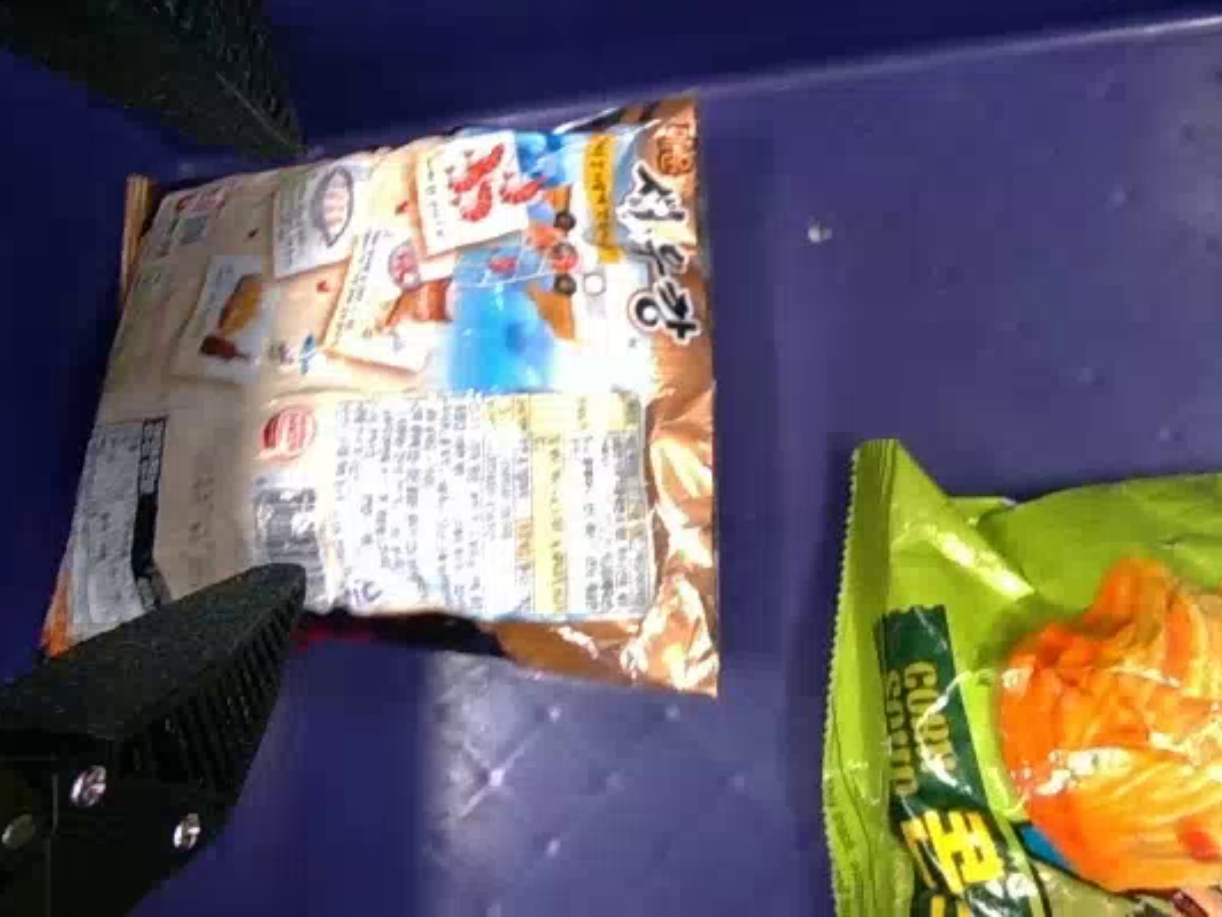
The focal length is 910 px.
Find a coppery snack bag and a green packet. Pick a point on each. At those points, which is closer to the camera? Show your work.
Coppery snack bag: pixel (412, 371), depth ≈ 25.6 cm
Green packet: pixel (1023, 699), depth ≈ 20.4 cm
Compare the depths: 20.4 < 25.6
Closer: green packet
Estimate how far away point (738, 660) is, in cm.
26.1
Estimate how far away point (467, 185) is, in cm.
27.0
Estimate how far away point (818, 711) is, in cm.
25.3
